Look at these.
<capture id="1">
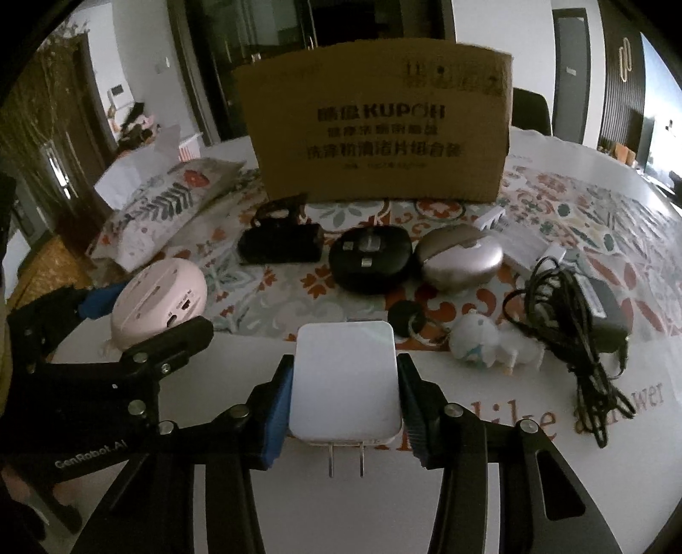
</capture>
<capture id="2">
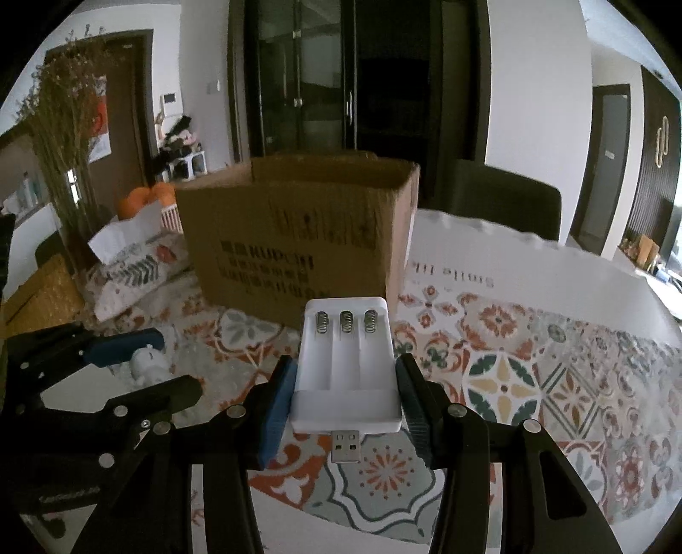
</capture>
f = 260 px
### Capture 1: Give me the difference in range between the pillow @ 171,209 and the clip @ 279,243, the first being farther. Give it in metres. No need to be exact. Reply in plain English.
My estimate is 0.05 meters.

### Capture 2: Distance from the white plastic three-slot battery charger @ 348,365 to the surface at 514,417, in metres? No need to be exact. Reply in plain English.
Just about 0.18 meters.

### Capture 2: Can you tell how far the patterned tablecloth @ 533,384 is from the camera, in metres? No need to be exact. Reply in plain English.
Approximately 0.20 meters.

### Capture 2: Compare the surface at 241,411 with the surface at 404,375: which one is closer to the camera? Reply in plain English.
The surface at 241,411, by the look of it.

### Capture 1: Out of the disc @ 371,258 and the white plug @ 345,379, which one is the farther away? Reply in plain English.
The disc is the more distant one.

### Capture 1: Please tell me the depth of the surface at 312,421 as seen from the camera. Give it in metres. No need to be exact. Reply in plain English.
The camera is 0.09 meters from the surface at 312,421.

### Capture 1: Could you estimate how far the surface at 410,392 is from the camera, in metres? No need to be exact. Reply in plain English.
I'd estimate 0.09 meters.

